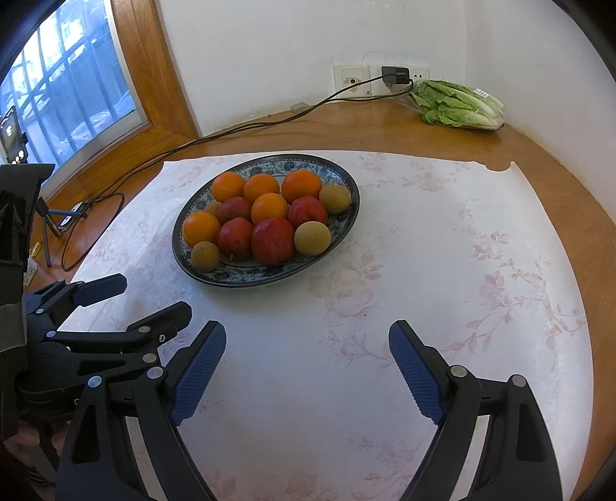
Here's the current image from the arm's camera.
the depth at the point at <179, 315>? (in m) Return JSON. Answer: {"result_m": 0.14}
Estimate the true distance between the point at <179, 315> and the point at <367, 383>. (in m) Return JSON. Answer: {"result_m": 0.12}
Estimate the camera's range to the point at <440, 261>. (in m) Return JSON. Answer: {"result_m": 0.16}
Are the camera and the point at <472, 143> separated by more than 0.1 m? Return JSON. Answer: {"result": true}
